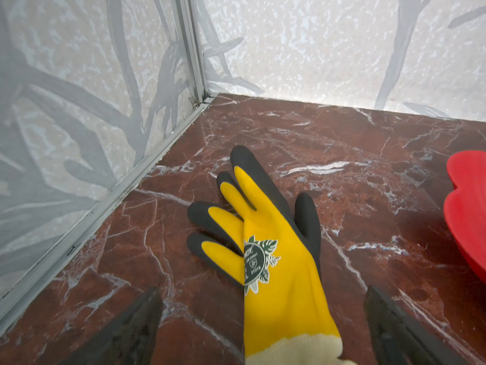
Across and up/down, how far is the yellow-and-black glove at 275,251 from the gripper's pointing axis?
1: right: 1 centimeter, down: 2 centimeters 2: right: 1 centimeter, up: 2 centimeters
1
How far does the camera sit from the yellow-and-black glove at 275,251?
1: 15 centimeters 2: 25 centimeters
1
